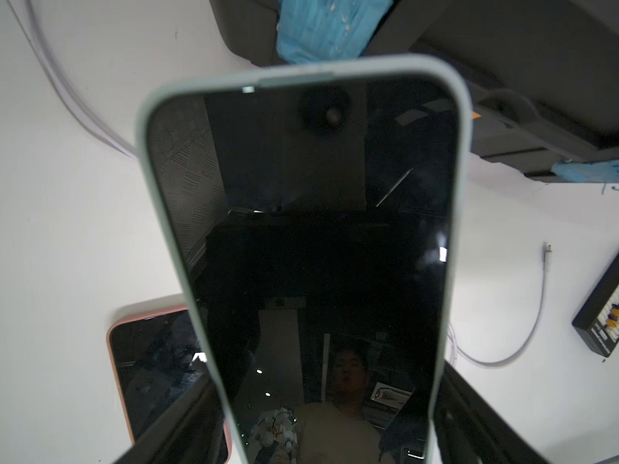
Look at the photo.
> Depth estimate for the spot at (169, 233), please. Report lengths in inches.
2.8in
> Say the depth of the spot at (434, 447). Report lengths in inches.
3.6in
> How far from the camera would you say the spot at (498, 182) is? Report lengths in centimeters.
27.7cm
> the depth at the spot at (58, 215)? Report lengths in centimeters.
21.2cm
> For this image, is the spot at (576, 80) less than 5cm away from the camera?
No
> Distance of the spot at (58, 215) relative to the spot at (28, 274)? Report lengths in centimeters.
4.7cm
